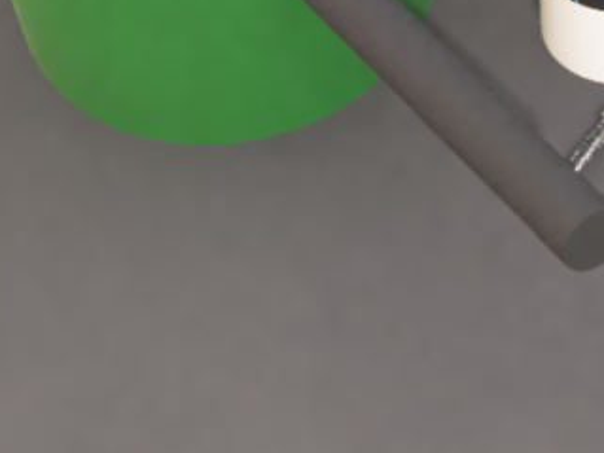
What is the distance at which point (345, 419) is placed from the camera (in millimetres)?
759

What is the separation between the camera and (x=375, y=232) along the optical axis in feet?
2.63

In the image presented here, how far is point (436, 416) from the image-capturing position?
756 millimetres

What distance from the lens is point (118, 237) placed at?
813mm
